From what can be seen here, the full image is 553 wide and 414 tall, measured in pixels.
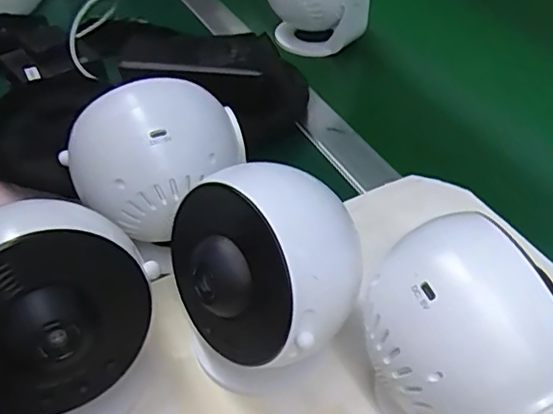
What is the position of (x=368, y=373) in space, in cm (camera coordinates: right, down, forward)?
(5.4, 9.8, 33.7)

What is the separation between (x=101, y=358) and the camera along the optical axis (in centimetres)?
29.4

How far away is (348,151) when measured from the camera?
0.543 m

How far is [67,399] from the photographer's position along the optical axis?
0.290 metres

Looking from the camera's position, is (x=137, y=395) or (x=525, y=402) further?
(x=137, y=395)

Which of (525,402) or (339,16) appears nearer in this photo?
(525,402)

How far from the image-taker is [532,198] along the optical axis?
1.472m

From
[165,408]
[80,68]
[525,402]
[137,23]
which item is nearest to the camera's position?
[525,402]

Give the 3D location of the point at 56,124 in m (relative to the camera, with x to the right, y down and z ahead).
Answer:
(-0.182, -0.069, 0.480)

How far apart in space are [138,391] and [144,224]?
0.098 metres

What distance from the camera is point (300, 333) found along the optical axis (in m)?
0.272

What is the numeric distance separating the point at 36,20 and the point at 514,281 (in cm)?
55.7

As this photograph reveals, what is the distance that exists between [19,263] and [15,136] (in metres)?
0.254

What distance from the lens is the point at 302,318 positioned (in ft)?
0.884

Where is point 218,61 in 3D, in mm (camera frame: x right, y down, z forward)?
(-50, -124, 494)

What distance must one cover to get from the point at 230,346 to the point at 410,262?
0.338 feet

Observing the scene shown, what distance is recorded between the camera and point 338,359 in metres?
0.343

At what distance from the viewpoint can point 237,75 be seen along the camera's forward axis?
48.8 cm

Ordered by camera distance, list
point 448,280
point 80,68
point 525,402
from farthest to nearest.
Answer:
point 80,68
point 448,280
point 525,402

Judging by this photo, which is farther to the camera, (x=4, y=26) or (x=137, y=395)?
(x=4, y=26)

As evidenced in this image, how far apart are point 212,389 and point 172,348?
0.035 metres

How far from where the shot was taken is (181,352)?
1.139 ft

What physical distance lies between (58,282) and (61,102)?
269 millimetres
